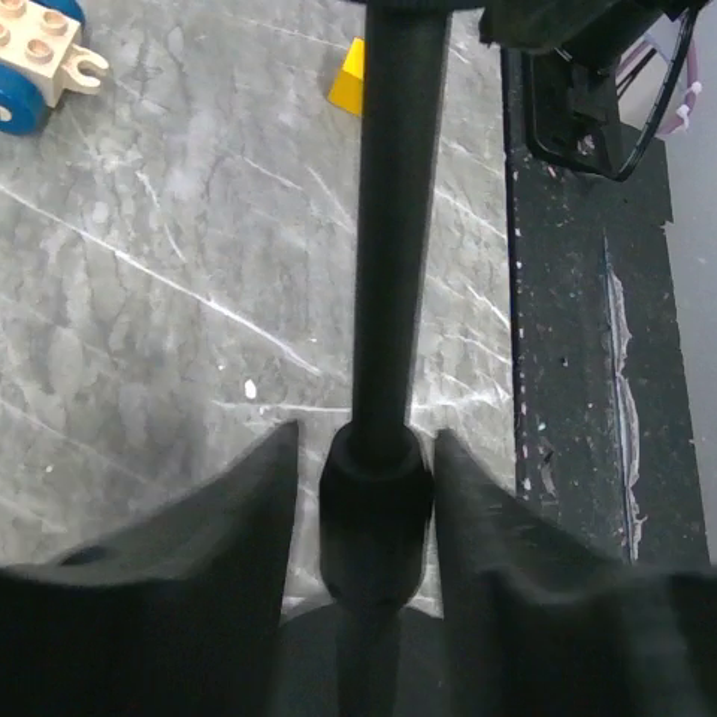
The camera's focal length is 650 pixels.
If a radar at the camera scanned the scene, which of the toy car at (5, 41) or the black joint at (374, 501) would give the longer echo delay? the toy car
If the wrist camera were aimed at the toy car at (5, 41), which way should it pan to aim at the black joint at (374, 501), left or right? right
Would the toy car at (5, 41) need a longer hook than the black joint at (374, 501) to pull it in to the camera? yes
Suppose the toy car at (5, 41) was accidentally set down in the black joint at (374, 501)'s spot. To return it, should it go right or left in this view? left
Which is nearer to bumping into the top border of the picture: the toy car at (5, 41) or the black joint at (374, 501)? the toy car
